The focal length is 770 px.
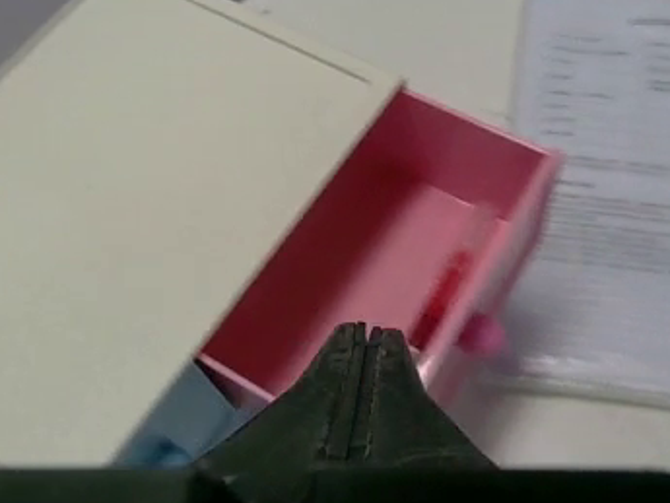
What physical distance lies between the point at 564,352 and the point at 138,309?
9.58 inches

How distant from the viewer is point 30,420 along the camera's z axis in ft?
0.943

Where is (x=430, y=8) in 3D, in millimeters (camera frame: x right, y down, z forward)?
(71, -181, 566)

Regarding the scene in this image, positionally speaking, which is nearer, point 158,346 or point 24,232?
point 158,346

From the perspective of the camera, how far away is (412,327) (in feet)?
1.160

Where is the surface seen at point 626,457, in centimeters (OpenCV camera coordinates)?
(15.7, 11.1, 39.7)

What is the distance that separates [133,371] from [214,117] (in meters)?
0.117

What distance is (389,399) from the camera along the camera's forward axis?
103mm

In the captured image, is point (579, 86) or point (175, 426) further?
point (579, 86)

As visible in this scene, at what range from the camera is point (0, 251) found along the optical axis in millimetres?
323

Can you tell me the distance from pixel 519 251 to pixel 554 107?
0.688ft

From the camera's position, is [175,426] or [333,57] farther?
[333,57]

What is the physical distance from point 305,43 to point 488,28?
24.4 centimetres

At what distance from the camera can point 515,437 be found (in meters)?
0.411

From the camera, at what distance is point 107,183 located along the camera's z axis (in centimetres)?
33.2

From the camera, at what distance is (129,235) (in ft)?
1.044

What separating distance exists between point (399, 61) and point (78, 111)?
263mm

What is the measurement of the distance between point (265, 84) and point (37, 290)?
129 mm

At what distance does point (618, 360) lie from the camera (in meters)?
0.419

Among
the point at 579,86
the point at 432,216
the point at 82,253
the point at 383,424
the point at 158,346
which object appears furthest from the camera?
the point at 579,86

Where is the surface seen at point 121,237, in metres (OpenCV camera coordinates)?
(-0.086, -0.005, 0.318)

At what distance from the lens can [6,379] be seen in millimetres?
296

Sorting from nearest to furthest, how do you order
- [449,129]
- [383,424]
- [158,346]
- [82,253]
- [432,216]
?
[383,424], [158,346], [82,253], [449,129], [432,216]
